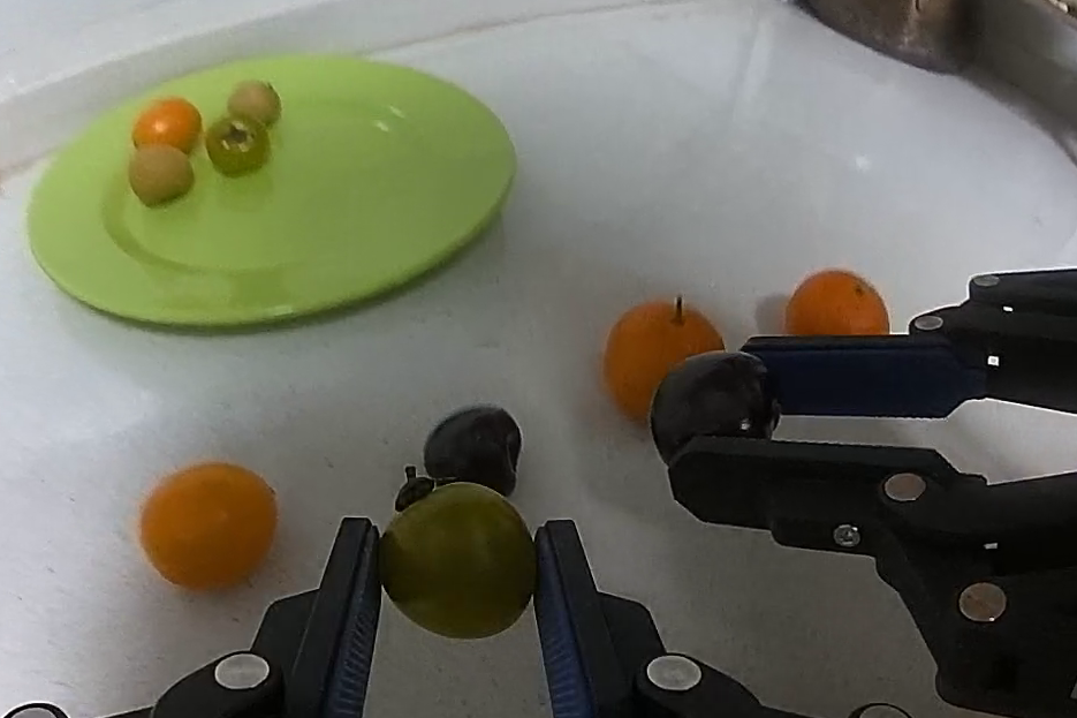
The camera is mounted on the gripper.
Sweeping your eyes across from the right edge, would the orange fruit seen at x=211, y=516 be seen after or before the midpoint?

after

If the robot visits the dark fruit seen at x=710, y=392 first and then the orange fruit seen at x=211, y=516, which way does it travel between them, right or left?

left

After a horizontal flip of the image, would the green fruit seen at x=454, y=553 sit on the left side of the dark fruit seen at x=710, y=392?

no

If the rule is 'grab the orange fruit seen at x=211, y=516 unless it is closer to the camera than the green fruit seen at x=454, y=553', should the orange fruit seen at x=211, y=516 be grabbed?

yes

